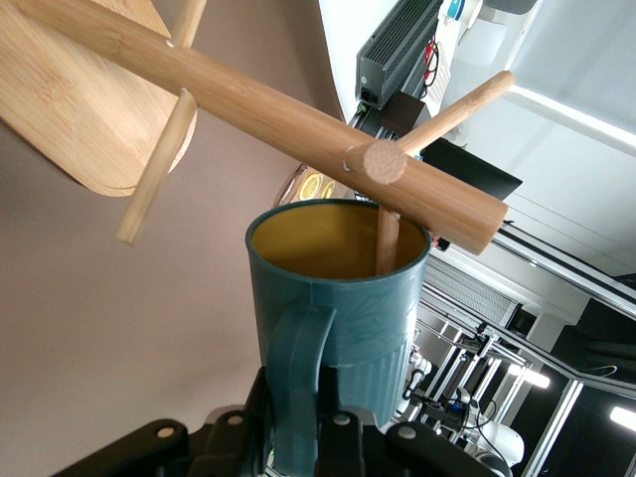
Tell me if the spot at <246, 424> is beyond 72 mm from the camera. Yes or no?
yes
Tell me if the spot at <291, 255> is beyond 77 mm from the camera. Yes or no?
yes
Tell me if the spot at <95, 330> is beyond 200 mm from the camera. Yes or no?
yes
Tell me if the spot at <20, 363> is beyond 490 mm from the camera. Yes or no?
no
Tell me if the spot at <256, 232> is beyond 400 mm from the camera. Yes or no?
no
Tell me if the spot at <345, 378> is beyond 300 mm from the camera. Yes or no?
no
